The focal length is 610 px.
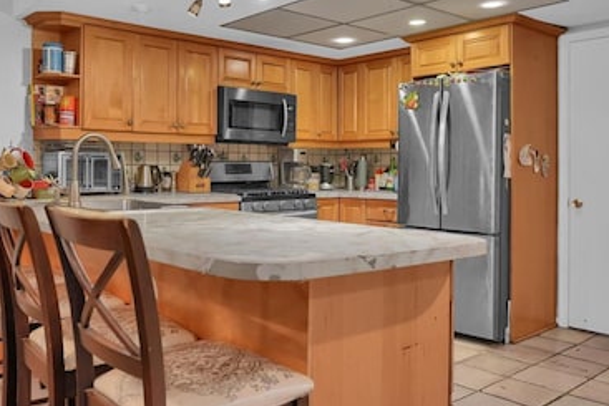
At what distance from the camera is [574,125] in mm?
4346

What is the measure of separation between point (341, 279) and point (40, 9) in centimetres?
316

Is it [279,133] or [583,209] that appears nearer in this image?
[583,209]

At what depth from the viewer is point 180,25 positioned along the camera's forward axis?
4.28 meters

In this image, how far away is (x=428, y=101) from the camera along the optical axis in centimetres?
427

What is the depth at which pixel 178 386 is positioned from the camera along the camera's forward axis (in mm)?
1318

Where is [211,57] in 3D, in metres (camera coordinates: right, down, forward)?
(-0.74, -1.17, 4.77)

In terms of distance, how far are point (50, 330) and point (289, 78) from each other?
4164 millimetres

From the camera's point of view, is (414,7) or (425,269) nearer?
(425,269)

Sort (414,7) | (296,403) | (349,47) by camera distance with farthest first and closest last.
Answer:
1. (349,47)
2. (414,7)
3. (296,403)

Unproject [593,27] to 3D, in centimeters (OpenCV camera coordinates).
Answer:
(198, -121, 421)

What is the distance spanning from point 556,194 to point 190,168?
278 centimetres

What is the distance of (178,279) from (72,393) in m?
0.44

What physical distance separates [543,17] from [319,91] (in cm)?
219

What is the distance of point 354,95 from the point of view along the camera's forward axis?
5.77m

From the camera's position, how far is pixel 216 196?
4.63 m

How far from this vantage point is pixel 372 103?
5.61 meters

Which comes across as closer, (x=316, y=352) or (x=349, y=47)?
(x=316, y=352)

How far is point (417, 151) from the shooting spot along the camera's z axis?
14.3 ft

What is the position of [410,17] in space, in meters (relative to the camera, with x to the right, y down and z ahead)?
(0.71, -1.25, 4.06)

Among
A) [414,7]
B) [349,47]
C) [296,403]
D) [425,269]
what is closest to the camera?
[296,403]

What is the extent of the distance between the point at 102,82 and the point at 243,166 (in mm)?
1594

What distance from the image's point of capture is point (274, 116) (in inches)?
205
